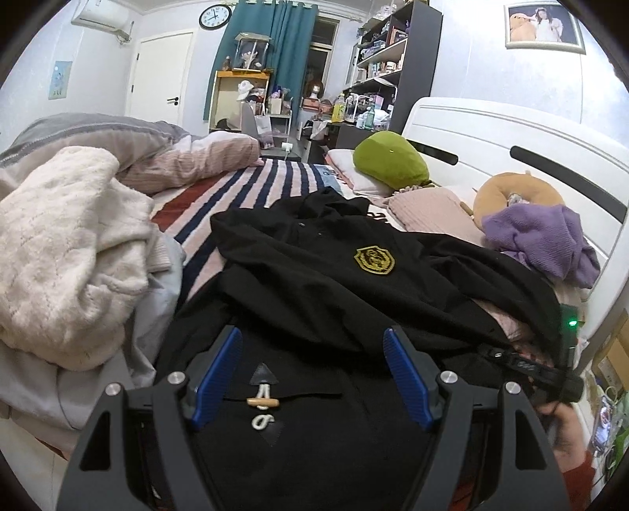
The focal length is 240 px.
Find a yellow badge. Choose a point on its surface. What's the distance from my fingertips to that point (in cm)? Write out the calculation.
Where the fingertips would meet: at (313, 327), depth ≈ 13.1 cm
Yellow badge: at (374, 260), depth ≈ 49.4 cm
Ahead = object depth - fingertip depth = 49.4 - 13.1 = 36.3 cm
Right of the fingertips ≈ 12.9 cm
Down from the fingertips ≈ -4.3 cm
Straight-line distance = √(ahead² + right² + down²) = √(36.3² + 12.9² + (-4.3)²) = 38.8 cm
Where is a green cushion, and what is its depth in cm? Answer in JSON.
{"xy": [389, 163], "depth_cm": 88.3}
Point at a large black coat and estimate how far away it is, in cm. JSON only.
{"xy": [315, 275], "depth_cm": 32.5}
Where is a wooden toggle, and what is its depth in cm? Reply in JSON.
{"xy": [262, 402], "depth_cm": 20.6}
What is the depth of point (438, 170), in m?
1.068
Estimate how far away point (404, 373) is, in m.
0.086
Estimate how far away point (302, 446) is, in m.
0.181
